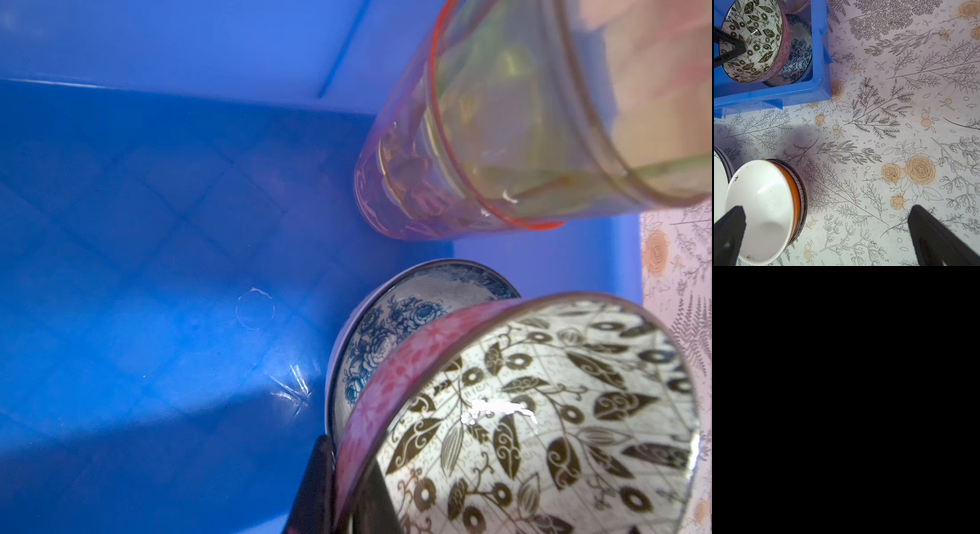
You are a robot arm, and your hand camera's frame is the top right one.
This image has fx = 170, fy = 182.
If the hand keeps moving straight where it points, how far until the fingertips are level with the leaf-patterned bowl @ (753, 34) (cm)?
roughly 24.1 cm
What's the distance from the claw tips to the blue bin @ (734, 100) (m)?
roughly 0.218 m
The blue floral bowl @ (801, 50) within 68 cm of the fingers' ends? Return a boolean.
true
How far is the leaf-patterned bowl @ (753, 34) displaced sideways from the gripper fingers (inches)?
4.5 in left
